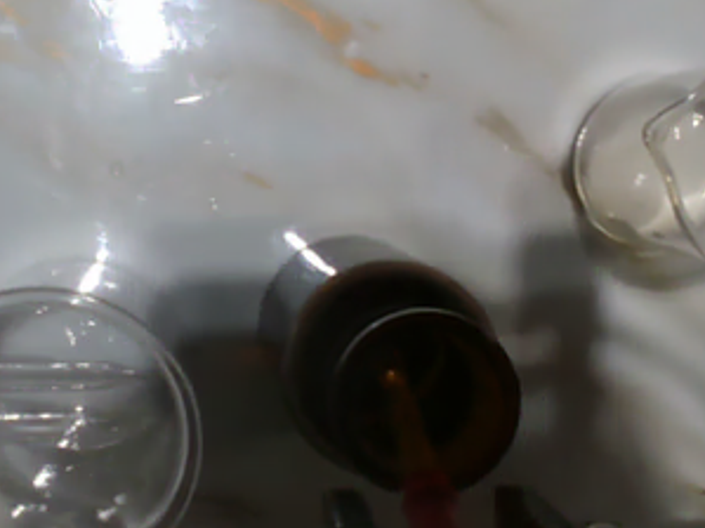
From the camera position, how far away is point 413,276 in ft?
0.853

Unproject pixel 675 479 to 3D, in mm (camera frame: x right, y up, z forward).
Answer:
(106, -71, 362)

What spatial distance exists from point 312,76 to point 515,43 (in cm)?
6.4

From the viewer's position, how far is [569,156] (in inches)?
13.48

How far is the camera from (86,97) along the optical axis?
0.313 metres

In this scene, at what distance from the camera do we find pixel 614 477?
1.175ft

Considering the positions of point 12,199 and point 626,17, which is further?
point 626,17

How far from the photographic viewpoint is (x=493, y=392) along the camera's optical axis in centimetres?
24.1

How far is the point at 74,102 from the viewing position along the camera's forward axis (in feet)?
1.026

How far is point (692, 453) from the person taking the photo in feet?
1.188

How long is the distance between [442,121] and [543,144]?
0.033 m

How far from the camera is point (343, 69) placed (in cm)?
32.6

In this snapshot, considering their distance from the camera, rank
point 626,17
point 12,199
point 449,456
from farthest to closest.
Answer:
point 626,17, point 12,199, point 449,456

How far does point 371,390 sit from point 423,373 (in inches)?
0.52

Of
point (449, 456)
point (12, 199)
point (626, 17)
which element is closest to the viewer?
point (449, 456)

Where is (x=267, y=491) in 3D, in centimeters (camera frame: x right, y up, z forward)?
(-2.7, -7.2, 33.7)

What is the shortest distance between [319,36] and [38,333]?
12.4 centimetres

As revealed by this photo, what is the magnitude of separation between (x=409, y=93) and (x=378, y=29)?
21mm

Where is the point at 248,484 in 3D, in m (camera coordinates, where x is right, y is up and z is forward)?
(-0.033, -0.070, 0.336)

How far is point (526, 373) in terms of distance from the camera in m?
0.349

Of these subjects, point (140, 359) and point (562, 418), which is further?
point (562, 418)

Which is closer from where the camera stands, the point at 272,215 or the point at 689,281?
the point at 272,215

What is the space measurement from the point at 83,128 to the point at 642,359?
0.192m
